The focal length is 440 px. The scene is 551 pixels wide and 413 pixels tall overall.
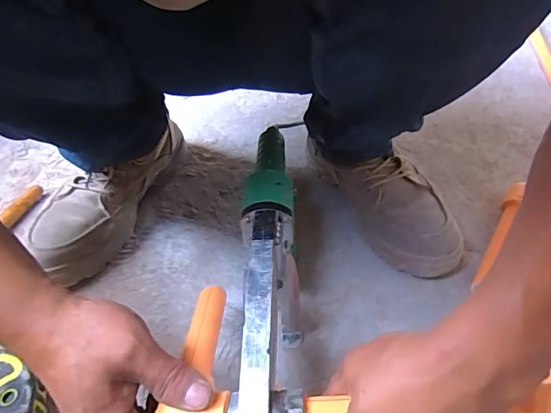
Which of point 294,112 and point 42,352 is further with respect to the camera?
point 294,112

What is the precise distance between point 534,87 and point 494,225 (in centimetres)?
39.2

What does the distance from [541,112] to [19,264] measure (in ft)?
2.654

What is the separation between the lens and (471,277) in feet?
1.604

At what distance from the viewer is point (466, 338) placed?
246 mm

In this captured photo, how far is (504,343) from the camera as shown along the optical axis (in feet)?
0.768

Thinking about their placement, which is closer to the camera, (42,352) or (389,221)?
(42,352)

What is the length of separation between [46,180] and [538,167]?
64.1 centimetres

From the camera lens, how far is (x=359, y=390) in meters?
0.280

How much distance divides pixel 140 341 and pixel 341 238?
0.310 metres

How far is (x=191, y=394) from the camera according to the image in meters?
0.299

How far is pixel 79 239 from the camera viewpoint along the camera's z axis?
50.5 centimetres

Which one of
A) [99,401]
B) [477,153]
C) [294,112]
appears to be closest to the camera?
[99,401]

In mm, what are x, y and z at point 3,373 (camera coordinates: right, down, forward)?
(-236, 143, 413)

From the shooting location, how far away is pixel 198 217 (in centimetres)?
59.4

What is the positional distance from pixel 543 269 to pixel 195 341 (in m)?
0.258

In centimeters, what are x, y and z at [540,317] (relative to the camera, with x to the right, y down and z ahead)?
(14.3, 5.9, 23.3)

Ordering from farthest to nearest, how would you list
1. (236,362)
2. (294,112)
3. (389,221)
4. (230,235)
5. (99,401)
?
(294,112), (230,235), (389,221), (236,362), (99,401)

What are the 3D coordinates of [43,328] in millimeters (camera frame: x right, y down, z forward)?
(-148, 77, 300)

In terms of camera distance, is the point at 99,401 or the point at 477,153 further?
the point at 477,153

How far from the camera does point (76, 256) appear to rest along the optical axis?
1.675 feet

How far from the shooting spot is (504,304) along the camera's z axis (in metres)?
0.242

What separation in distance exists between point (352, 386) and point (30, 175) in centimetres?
59.0
